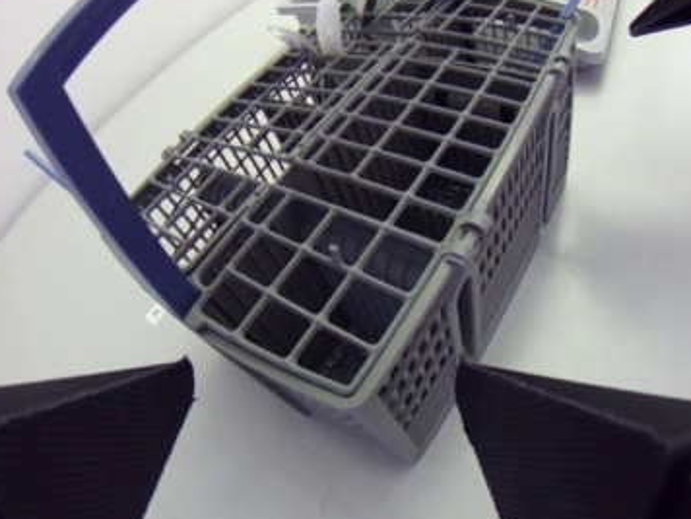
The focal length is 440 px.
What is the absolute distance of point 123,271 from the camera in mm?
343

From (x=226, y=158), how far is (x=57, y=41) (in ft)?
0.354

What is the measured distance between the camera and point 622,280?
0.714 feet

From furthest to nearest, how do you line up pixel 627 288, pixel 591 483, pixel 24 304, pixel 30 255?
1. pixel 30 255
2. pixel 24 304
3. pixel 627 288
4. pixel 591 483

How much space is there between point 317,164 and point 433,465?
15.0cm

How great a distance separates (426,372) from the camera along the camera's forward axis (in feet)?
0.481

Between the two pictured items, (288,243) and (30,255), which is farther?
(30,255)

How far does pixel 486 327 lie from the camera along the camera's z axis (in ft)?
0.660

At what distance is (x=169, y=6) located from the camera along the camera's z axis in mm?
573

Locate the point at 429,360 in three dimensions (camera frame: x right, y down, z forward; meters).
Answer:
(0.029, 0.035, 0.147)

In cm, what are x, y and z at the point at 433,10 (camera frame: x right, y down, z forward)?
(4.8, -13.3, 20.6)

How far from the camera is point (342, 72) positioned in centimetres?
19.1

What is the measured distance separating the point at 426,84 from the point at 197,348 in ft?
0.701

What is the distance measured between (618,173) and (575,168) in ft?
0.105

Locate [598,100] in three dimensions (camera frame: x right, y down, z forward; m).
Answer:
(0.209, -0.130, 0.303)

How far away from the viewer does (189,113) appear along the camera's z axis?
470 millimetres

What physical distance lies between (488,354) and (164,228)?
6.65 inches

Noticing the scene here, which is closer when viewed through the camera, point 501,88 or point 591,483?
point 591,483

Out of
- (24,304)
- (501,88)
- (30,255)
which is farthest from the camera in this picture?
(30,255)

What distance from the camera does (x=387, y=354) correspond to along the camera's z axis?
110 mm

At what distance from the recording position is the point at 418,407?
0.514ft

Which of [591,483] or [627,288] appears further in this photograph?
[627,288]

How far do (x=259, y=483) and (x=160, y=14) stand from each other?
2.165 ft
